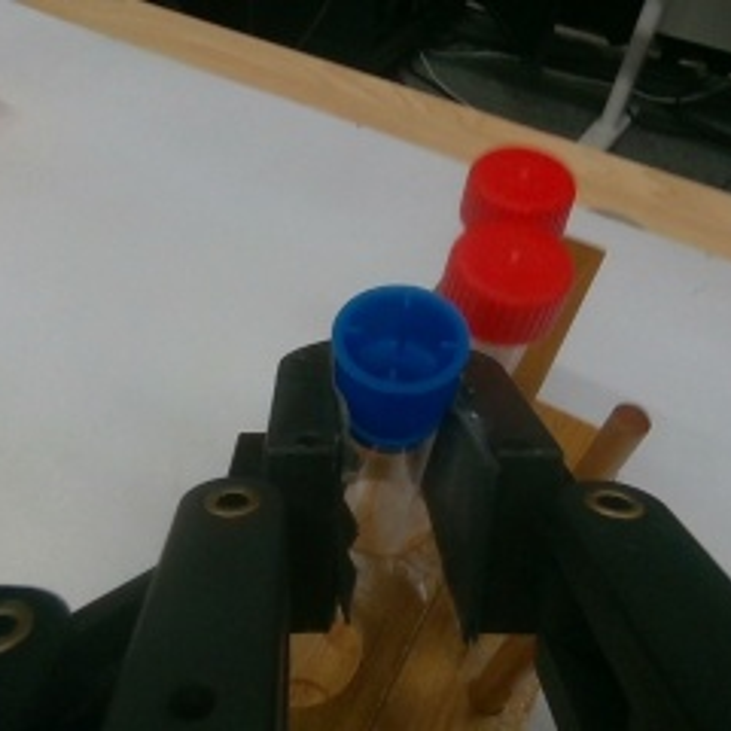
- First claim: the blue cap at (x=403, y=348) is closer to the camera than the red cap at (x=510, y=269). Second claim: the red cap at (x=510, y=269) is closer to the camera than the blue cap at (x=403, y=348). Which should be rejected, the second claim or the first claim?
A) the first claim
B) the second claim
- B)
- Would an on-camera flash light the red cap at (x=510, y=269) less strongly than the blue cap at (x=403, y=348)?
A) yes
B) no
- A)
